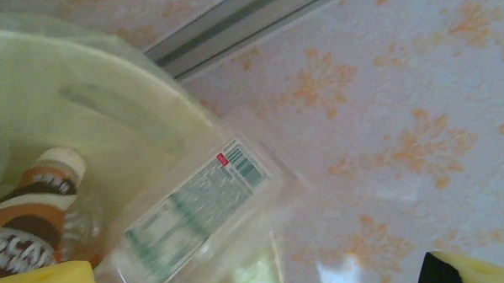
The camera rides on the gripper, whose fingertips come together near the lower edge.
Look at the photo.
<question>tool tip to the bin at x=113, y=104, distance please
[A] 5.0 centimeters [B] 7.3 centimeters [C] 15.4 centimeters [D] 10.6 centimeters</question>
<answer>[C] 15.4 centimeters</answer>
